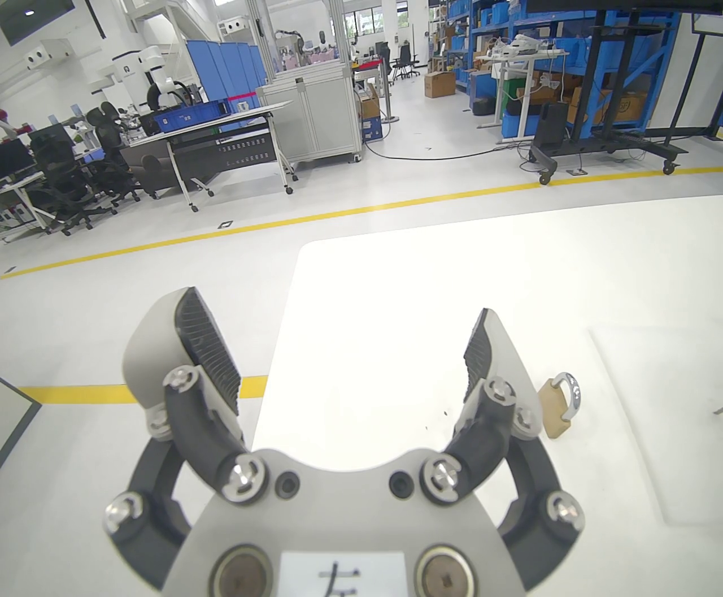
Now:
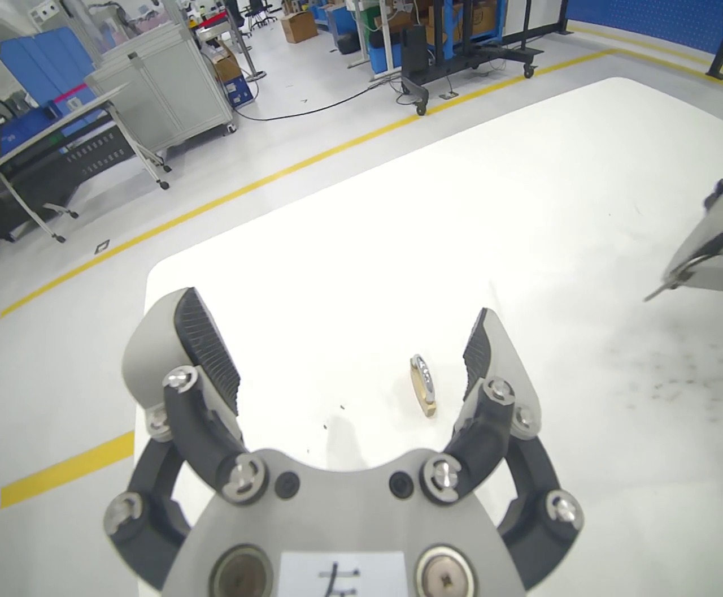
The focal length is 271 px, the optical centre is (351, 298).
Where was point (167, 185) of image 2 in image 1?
[291, 191]
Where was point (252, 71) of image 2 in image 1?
[388, 114]
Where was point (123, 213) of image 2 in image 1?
[249, 204]
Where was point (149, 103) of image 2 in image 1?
[299, 122]
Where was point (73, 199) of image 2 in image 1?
[213, 181]
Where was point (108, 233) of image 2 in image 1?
[233, 215]
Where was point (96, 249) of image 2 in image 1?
[219, 225]
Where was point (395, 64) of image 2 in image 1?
[527, 133]
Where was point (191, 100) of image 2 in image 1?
[333, 127]
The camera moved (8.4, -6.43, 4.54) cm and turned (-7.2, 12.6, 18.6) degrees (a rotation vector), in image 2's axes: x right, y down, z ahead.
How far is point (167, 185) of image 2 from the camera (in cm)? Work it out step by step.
Match in image 1: (291, 191)
Lens distortion: small
With the camera's turn undone = (291, 191) rotated by (7.2, -12.6, -18.6) degrees = (176, 177)
Disparity in x = 176 − 167 = 9 px, too small to triangulate
Depth ≈ 223.7 cm
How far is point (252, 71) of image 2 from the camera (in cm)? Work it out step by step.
Match in image 1: (388, 114)
Lens distortion: too large to triangulate
Depth ≈ 387.3 cm
